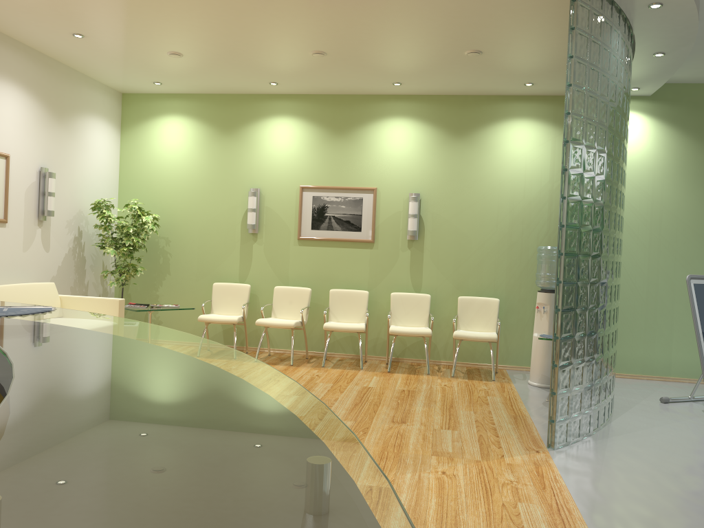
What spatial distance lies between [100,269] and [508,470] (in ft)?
19.7

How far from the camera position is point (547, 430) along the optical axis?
4868mm

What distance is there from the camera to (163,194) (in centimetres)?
814

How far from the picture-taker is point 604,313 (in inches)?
192

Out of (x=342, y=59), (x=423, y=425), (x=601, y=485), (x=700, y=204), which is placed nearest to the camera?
(x=601, y=485)

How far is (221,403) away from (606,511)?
3181mm

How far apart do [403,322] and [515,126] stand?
9.05ft

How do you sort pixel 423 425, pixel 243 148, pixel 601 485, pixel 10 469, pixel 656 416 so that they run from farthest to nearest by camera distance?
pixel 243 148, pixel 656 416, pixel 423 425, pixel 601 485, pixel 10 469

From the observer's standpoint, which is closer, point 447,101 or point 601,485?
point 601,485

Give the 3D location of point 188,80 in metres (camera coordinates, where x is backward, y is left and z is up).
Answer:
(-7.45, 2.00, 2.24)

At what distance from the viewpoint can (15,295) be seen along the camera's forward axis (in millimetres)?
5849

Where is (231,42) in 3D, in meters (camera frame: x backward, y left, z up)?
(-6.00, 1.19, 2.18)

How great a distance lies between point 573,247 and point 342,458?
4.15m

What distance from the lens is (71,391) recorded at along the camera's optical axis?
32.1 inches

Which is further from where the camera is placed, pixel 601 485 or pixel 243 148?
pixel 243 148

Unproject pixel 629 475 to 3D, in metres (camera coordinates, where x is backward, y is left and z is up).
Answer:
(-3.90, -1.77, -1.35)

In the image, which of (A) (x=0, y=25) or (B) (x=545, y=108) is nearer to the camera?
(A) (x=0, y=25)

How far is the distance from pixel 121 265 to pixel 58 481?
752 centimetres

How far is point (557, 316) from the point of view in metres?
4.36

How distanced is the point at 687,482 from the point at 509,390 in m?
2.53

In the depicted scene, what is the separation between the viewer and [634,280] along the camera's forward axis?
7.23 meters

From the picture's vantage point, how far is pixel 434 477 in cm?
371

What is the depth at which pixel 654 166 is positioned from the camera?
7189 millimetres
